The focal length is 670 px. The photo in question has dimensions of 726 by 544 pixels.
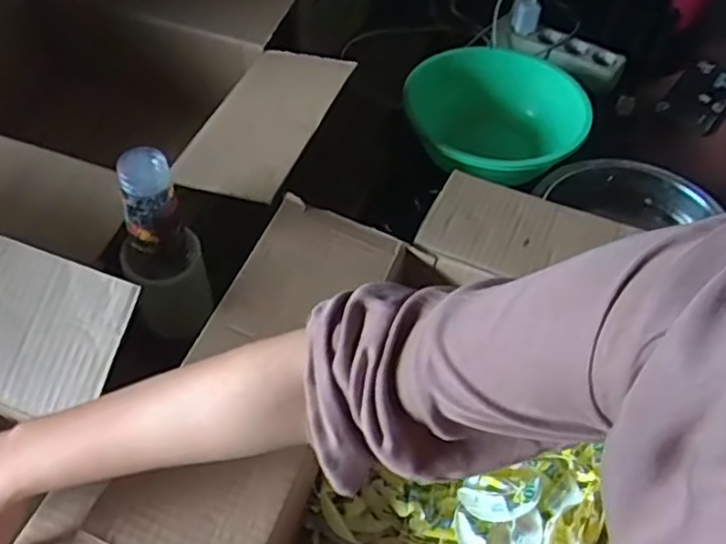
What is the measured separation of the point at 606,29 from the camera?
3.406ft

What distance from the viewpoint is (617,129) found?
988 mm

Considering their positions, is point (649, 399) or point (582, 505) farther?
point (582, 505)

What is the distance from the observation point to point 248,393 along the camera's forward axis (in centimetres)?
36.2

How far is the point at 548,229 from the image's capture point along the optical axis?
2.171 feet

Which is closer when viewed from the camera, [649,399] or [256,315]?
[649,399]

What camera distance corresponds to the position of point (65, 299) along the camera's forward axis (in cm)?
52.2

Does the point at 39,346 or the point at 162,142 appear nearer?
the point at 39,346

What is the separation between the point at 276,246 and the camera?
1.955ft

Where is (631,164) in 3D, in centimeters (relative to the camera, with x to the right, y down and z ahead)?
(32.9, -13.1, 82.5)

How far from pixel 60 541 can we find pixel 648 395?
0.396 meters

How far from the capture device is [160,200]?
1.824ft

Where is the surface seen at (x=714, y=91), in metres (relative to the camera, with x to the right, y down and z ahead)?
(0.555, -0.284, 1.061)

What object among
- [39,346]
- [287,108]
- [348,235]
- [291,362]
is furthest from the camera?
[287,108]

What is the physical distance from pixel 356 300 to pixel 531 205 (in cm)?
38.6

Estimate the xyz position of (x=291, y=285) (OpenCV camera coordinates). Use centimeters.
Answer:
(-6.2, 1.1, 58.4)

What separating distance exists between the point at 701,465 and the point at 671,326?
61 mm

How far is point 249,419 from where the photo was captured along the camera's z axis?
1.200 feet

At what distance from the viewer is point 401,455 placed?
332 millimetres

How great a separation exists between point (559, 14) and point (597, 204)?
1.314ft

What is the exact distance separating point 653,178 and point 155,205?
59.1 centimetres

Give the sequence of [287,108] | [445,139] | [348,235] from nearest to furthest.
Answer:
[348,235]
[287,108]
[445,139]

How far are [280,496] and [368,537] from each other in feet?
0.358
